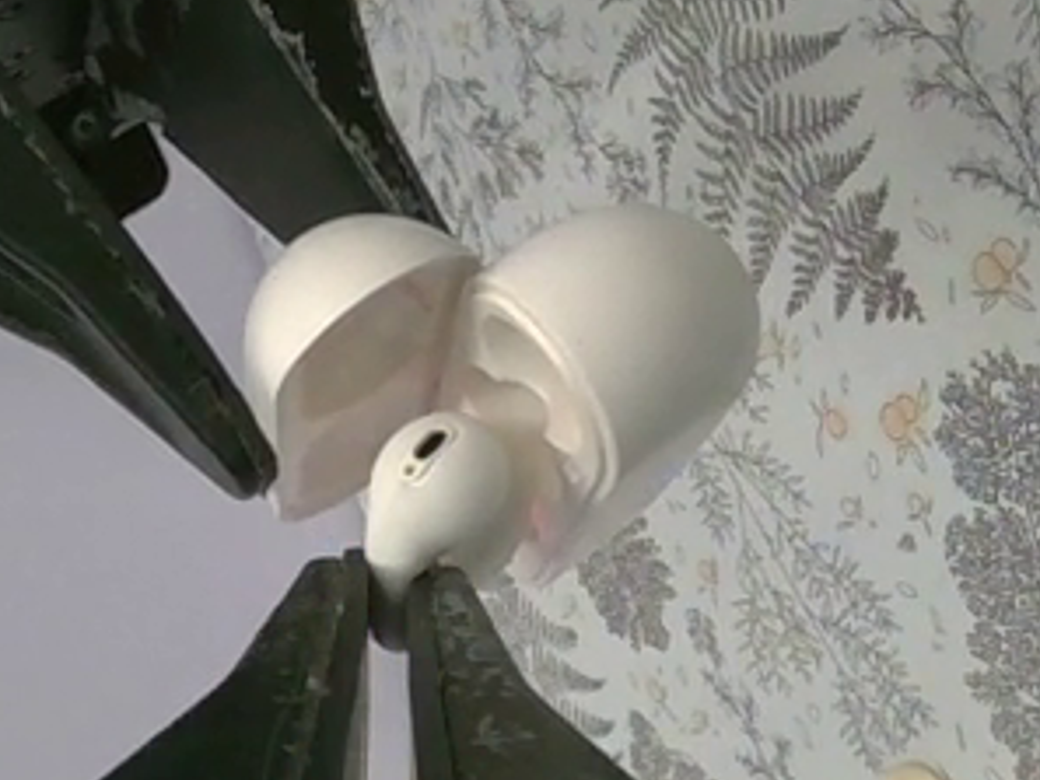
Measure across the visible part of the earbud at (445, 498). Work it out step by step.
True span ≈ 1.4 cm
Edge pixels: (366, 521), (514, 479)
Span in the image = √((514 - 366)² + (521 - 479)²) = 154 px
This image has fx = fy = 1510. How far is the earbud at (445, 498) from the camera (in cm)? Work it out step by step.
Distance = focal length × true span / span in the image = 1510 × 1.4 / 154 = 13.7 cm
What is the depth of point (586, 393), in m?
0.132
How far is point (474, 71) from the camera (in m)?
0.582
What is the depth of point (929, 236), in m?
0.407
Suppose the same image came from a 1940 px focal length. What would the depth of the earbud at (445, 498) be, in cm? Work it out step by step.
Distance = focal length × true span / span in the image = 1940 × 1.4 / 154 = 17.6 cm
